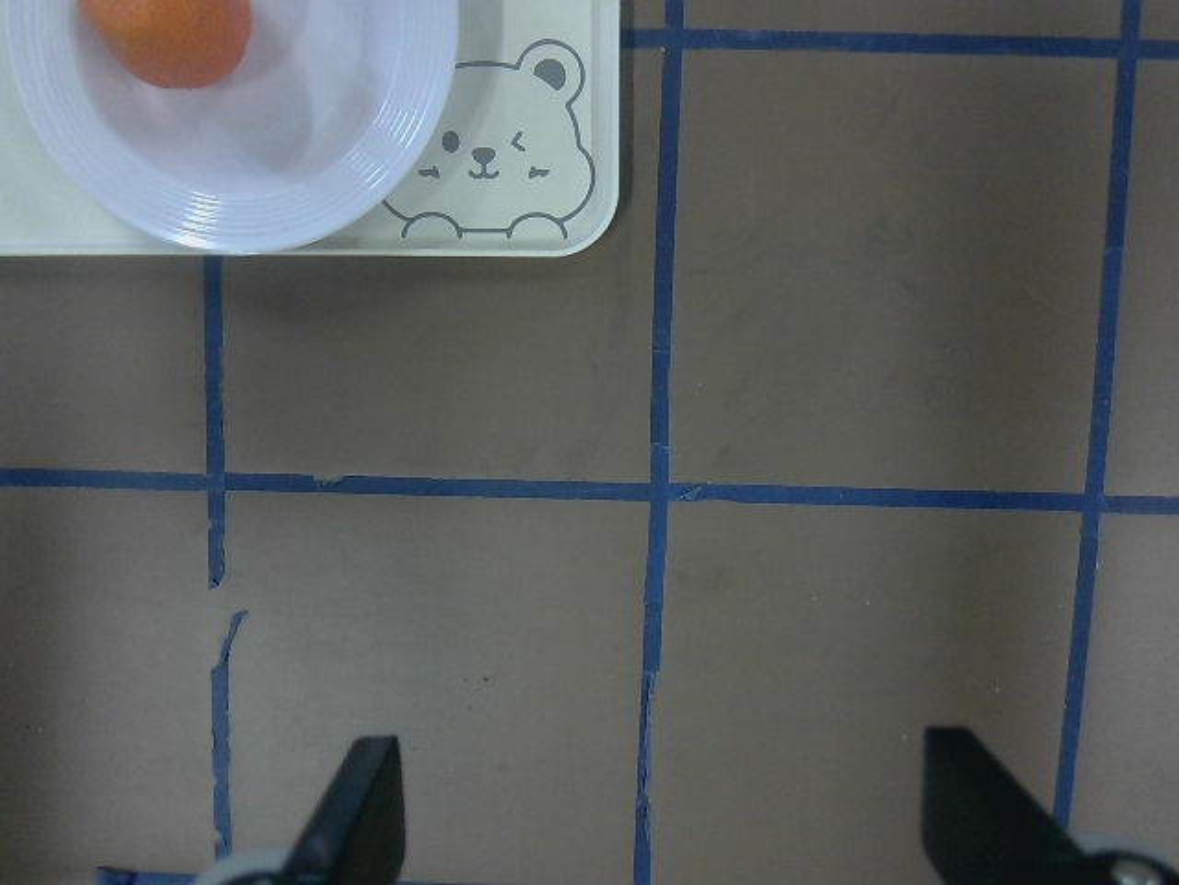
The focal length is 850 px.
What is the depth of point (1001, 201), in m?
0.451
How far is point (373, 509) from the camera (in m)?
0.470
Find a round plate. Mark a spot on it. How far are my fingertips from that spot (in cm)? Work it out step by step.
Where the fingertips would meet: pixel (658, 757), depth ≈ 16.0 cm
Round plate: pixel (264, 161), depth ≈ 45.0 cm
Ahead = object depth − fingertip depth = 45.0 − 16.0 = 29.0 cm
Right of the fingertips ≈ -18.9 cm
Down from the fingertips ≈ -20.6 cm
Distance = √(ahead² + right² + down²) = √(29.0² + (-18.9)² + (-20.6)²) = 40.3 cm
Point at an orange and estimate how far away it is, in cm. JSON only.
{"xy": [177, 45], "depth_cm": 39.2}
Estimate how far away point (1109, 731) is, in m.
0.484
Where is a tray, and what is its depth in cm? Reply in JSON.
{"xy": [513, 176], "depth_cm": 45.1}
